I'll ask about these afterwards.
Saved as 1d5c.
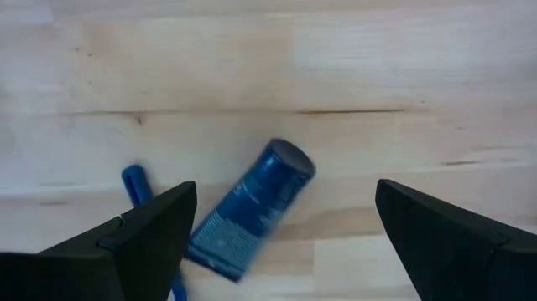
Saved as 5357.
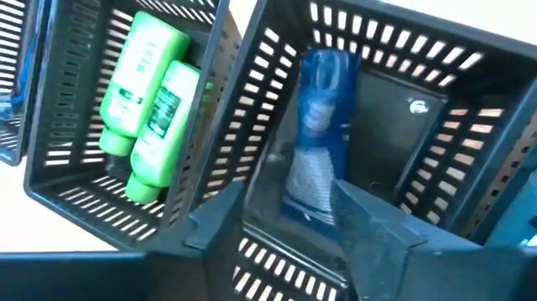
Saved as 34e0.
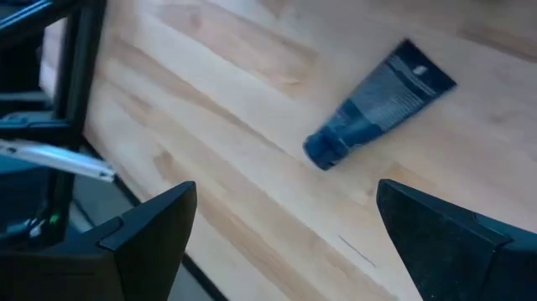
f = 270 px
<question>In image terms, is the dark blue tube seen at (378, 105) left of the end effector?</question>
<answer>no</answer>
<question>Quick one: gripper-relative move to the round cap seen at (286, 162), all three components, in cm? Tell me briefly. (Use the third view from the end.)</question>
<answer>Estimate: 0.2 centimetres left, 0.5 centimetres up and 2.4 centimetres forward.</answer>
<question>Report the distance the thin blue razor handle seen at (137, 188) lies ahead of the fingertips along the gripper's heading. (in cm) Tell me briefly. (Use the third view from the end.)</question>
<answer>Looks like 4.1 centimetres.</answer>
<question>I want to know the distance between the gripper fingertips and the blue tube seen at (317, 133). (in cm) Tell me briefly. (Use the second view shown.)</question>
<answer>Looks like 4.4 centimetres.</answer>
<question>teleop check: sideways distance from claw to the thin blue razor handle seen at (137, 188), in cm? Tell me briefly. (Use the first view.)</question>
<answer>Something like 8.4 centimetres left.</answer>
